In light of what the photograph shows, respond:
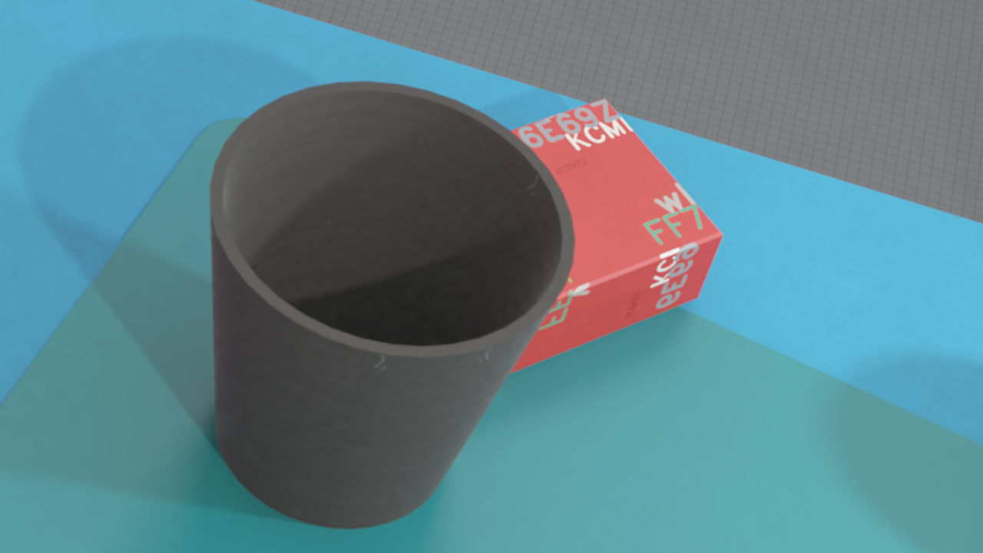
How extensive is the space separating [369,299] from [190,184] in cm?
6.8

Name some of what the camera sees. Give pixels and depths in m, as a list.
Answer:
- cup (378, 263): 0.676 m

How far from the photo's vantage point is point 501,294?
655 millimetres

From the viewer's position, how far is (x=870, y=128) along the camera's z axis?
76.82 inches

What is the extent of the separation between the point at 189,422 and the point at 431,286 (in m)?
0.067

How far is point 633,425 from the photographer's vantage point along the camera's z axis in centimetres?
70.0

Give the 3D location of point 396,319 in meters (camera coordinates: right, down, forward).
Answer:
(-0.023, 0.010, 0.685)

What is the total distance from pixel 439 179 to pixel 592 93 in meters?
1.263

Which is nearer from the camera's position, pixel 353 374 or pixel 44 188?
pixel 353 374

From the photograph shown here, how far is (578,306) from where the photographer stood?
69.6cm

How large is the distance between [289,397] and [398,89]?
8.0cm

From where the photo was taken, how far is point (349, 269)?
26.68 inches

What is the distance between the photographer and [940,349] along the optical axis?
742mm

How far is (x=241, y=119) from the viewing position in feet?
2.432

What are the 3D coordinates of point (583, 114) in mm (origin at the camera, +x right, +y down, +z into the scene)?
(24, -42, 732)

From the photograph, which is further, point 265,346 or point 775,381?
point 775,381

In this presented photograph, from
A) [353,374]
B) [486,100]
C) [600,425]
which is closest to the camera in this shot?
[353,374]

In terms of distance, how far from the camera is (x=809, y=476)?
2.300 ft
